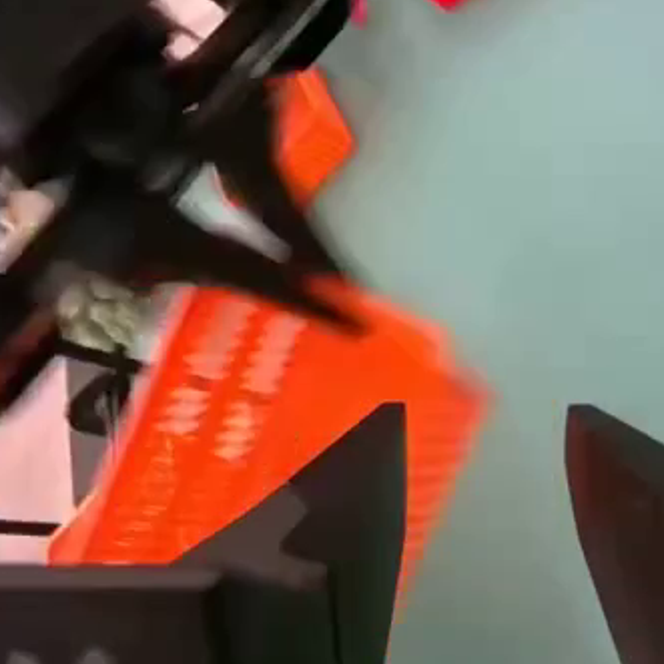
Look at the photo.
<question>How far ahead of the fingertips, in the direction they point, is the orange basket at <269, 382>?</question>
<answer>For the fingertips to be even with the orange basket at <269, 382>, the arm must advance 11.5 centimetres.</answer>
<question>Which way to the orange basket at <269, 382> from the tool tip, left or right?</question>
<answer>The orange basket at <269, 382> lies to the gripper's left.</answer>
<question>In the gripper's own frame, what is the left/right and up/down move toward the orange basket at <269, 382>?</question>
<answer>To center the orange basket at <269, 382> on the tool axis, the gripper moves 6.8 centimetres left and 4.6 centimetres down.</answer>
